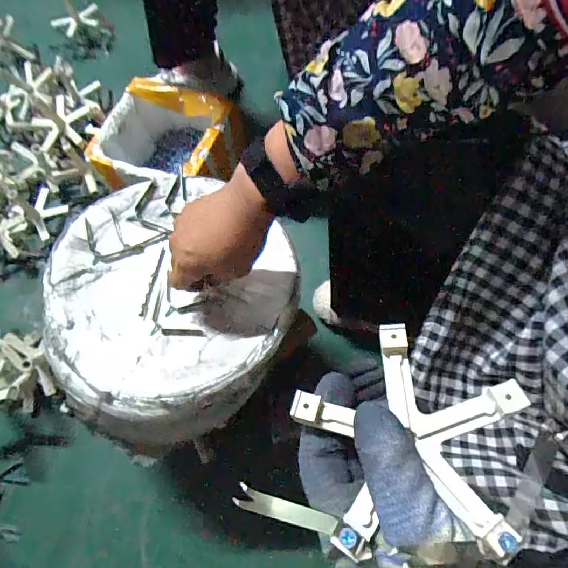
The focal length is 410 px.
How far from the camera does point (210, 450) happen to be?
0.558m

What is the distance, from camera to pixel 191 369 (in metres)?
0.387

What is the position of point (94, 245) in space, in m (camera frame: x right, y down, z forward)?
(-0.207, -0.042, 0.443)

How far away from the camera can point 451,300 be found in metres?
0.372

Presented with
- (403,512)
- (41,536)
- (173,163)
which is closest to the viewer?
(403,512)

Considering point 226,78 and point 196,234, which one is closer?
point 196,234

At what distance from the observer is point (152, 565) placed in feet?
1.810

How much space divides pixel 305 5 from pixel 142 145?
364 millimetres

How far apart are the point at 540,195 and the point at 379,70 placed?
17.9cm

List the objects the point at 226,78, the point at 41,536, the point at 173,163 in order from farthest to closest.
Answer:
the point at 226,78
the point at 173,163
the point at 41,536

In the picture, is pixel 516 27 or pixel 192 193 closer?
pixel 516 27

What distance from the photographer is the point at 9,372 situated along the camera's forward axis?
0.594 meters

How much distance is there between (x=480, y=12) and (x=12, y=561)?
798 millimetres

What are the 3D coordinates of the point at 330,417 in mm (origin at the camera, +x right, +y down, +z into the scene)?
(24, 69, 208)

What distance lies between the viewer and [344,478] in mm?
200

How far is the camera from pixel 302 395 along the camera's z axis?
21.0cm

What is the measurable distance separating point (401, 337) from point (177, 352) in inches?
9.81

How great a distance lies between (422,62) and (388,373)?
0.194 m

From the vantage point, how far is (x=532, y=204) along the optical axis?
13.22 inches

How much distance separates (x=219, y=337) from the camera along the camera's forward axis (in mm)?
399

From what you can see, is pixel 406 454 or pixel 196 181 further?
pixel 196 181

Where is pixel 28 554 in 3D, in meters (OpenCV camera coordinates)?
(-0.355, 0.376, 0.562)

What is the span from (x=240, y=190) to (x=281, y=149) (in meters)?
0.046
